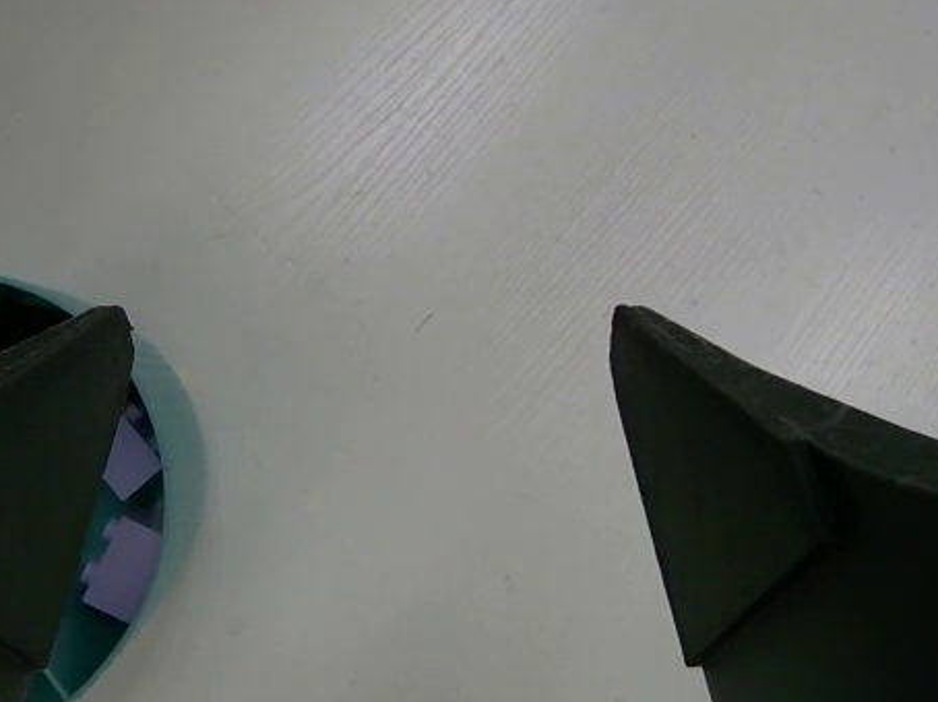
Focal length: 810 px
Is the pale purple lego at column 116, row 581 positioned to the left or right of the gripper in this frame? Left
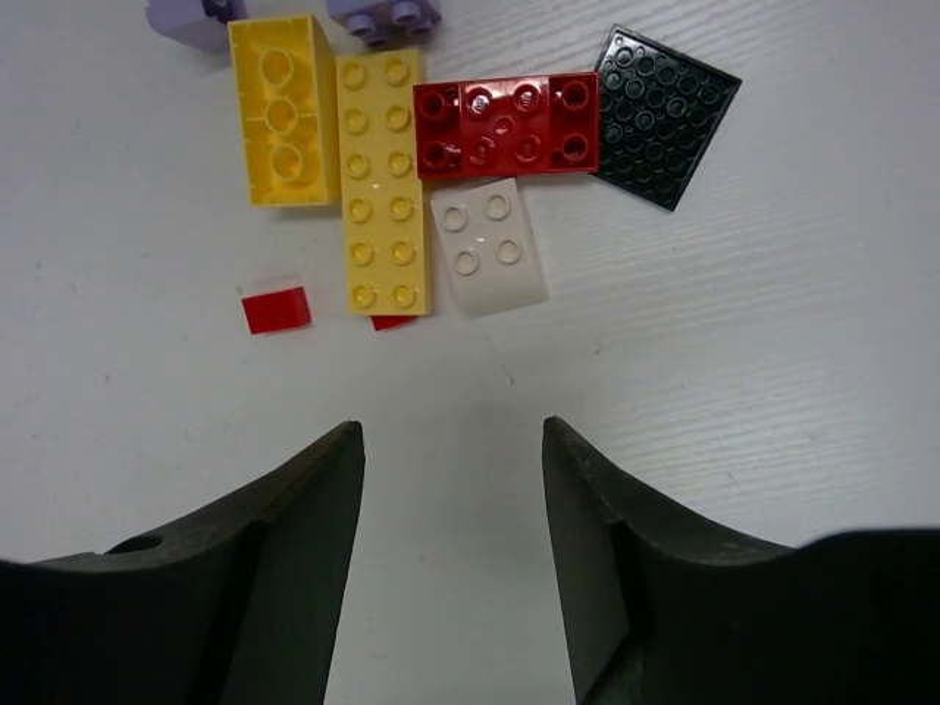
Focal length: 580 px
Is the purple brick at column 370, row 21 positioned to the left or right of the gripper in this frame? Left
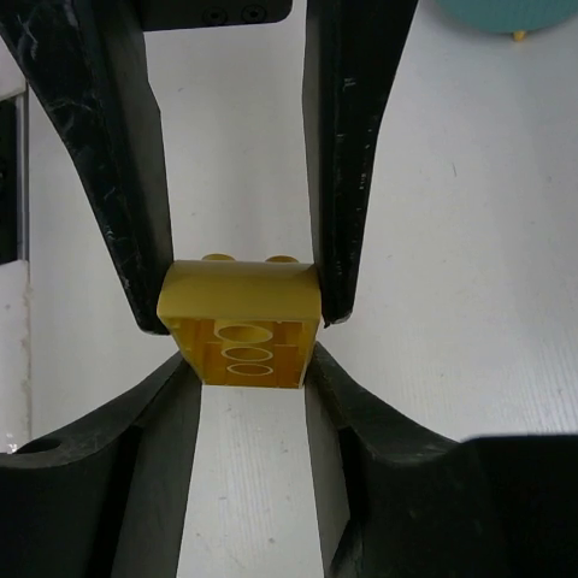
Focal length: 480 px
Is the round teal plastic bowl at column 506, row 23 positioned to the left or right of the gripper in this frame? Right
